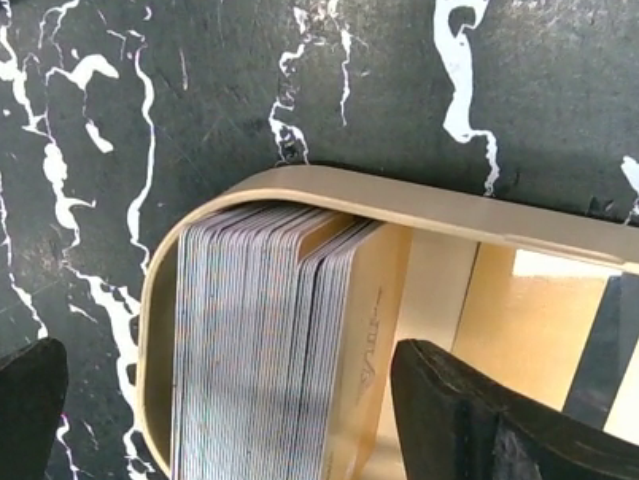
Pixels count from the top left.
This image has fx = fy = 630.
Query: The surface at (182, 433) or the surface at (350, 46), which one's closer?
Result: The surface at (182, 433)
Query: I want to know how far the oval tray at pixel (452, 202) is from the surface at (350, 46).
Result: Approx. 5.2cm
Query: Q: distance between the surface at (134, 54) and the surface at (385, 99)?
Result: Approx. 7.5cm
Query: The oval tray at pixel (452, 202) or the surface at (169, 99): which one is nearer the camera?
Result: The oval tray at pixel (452, 202)
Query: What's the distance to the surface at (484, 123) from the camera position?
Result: Approx. 17.4cm
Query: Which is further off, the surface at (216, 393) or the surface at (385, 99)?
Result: The surface at (385, 99)
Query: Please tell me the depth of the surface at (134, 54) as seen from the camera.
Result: Approx. 18.4cm
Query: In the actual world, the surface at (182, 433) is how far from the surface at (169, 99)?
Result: Approx. 9.7cm
